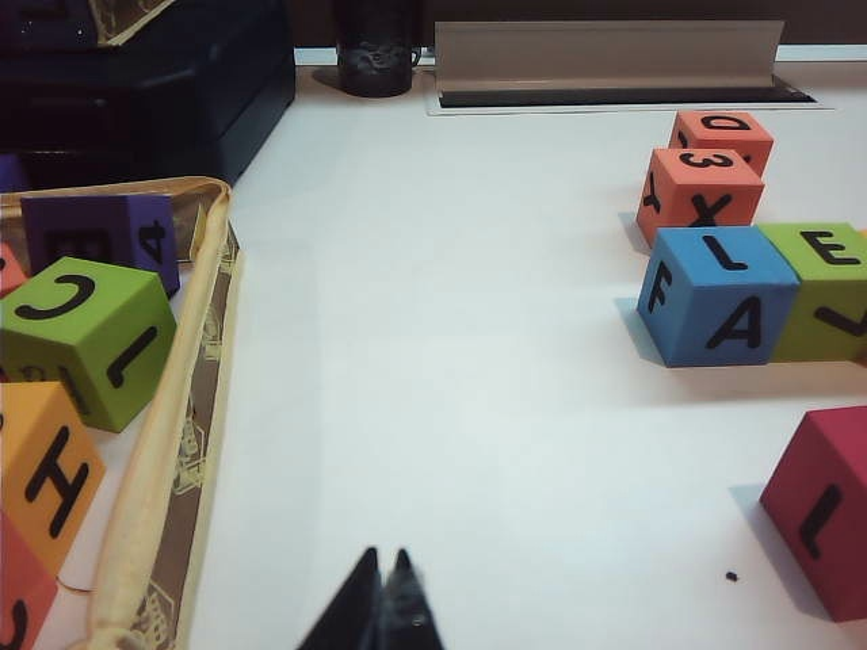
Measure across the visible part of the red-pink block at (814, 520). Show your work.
Physical span ≈ 6.1 cm
Edges: (814, 412), (814, 585)
Span in the image = 585 - 412 = 173 px
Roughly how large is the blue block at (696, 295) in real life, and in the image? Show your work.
Physical span ≈ 7.1 cm
Edges: (641, 295), (794, 295)
Span in the image = 794 - 641 = 153 px
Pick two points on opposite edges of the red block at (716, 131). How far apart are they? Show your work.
Physical span ≈ 6.3 cm
Edges: (677, 119), (770, 149)
Span in the image = √((770 - 677)² + (149 - 119)²) = 98 px
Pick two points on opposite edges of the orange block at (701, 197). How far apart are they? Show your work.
Physical span ≈ 6.9 cm
Edges: (642, 197), (759, 197)
Span in the image = 759 - 642 = 117 px
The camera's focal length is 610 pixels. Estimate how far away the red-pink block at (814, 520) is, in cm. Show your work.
Distance = focal length · physical span / span in the image = 610 · 6.1 / 173 = 21.5 cm
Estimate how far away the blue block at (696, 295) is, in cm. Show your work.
Distance = focal length · physical span / span in the image = 610 · 7.1 / 153 = 28.3 cm
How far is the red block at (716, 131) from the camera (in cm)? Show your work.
Distance = focal length · physical span / span in the image = 610 · 6.3 / 98 = 39.2 cm
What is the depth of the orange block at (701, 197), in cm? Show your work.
Distance = focal length · physical span / span in the image = 610 · 6.9 / 117 = 36.0 cm
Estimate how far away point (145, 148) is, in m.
0.378
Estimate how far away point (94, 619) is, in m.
0.153
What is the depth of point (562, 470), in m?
0.254
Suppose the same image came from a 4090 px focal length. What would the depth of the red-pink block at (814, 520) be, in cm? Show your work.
Distance = focal length · physical span / span in the image = 4090 · 6.1 / 173 = 144.2 cm
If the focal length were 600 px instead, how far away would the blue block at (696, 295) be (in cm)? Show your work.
Distance = focal length · physical span / span in the image = 600 · 7.1 / 153 = 27.8 cm
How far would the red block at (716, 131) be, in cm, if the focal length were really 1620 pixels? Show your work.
Distance = focal length · physical span / span in the image = 1620 · 6.3 / 98 = 104.1 cm
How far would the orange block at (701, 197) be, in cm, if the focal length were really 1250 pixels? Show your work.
Distance = focal length · physical span / span in the image = 1250 · 6.9 / 117 = 73.7 cm
